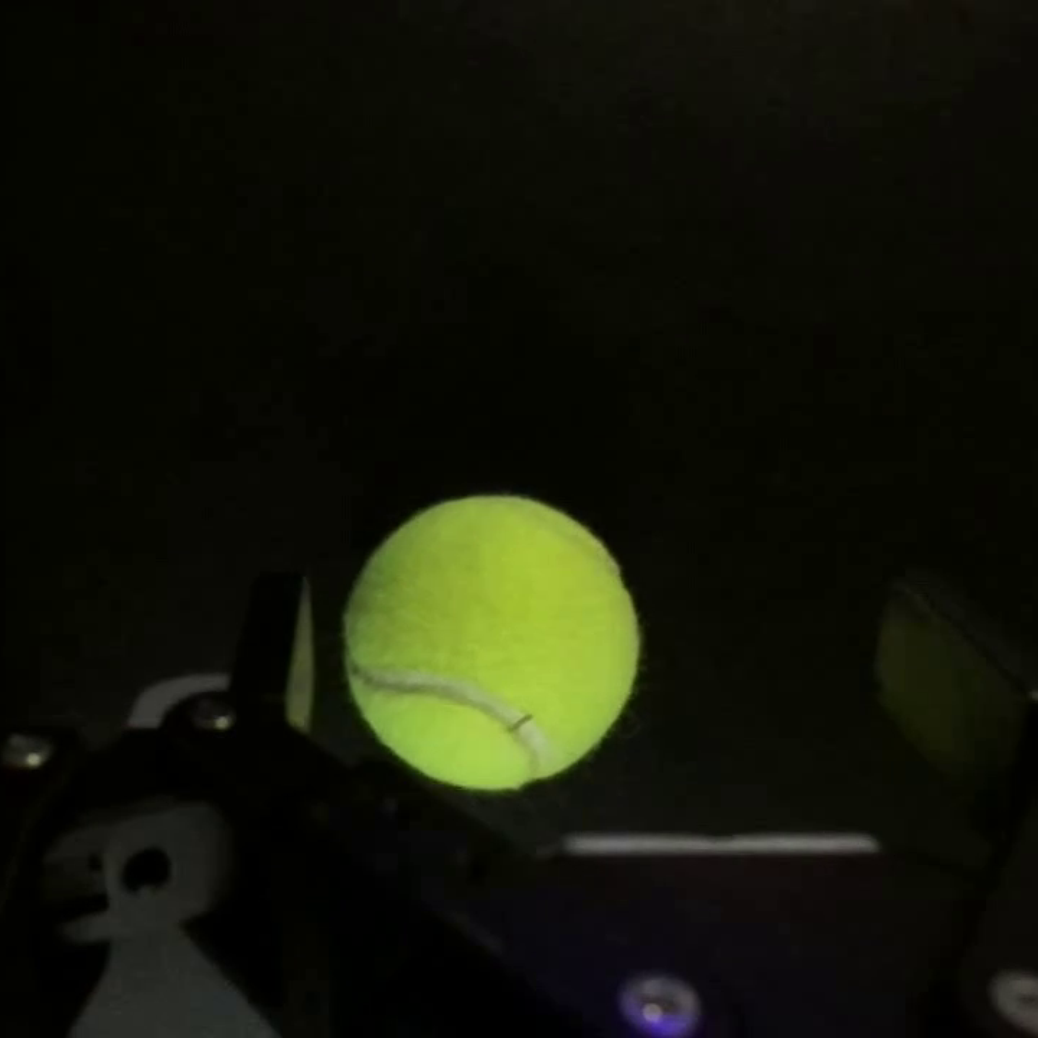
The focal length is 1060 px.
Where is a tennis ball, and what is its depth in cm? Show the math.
Location: (490, 610)
Opposite edges: (492, 496), (492, 789)
Apparent size = 789 - 496 = 293 px
Real size: about 6.5 cm
Depth = focal length * real size / apparent size = 1060 * 6.5 / 293 = 23.5 cm
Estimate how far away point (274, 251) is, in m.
0.278
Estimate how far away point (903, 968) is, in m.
0.089
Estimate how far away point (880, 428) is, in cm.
28.8
